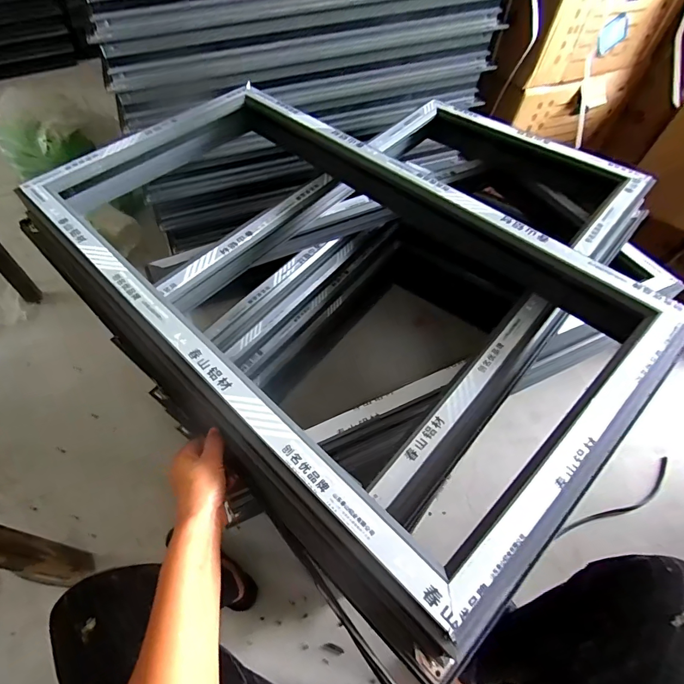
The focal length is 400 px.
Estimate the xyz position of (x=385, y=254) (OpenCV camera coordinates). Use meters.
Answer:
(0.117, -0.247, 1.228)

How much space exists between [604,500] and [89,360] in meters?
1.447

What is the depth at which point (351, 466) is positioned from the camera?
0.564 metres

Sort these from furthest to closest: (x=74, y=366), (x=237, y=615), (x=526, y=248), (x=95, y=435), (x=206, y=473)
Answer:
(x=74, y=366) → (x=95, y=435) → (x=237, y=615) → (x=526, y=248) → (x=206, y=473)

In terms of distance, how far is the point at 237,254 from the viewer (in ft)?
2.243

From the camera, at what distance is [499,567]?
13.19 inches

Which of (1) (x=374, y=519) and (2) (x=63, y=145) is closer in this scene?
(1) (x=374, y=519)

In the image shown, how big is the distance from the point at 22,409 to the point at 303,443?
3.577ft

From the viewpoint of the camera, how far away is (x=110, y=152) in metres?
0.692

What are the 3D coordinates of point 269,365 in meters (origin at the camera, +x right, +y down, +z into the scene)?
(-0.186, 0.064, 0.966)

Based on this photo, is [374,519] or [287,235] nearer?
[374,519]

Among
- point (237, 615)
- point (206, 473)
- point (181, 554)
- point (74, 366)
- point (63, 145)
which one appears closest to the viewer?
point (181, 554)

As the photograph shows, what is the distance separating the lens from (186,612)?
0.316m

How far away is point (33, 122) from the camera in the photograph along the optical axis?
139.7 centimetres

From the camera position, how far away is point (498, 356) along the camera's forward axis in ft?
1.847

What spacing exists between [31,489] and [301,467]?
0.948 meters

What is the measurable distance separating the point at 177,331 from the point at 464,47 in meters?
1.029

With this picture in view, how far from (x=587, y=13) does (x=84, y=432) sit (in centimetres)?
159.9

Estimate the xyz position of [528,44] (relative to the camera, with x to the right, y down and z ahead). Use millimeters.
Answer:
(426, -688, 1067)

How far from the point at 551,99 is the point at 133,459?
4.800 ft

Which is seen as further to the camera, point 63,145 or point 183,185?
point 63,145

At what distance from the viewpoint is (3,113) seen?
4.604 feet

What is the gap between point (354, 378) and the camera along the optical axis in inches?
46.92
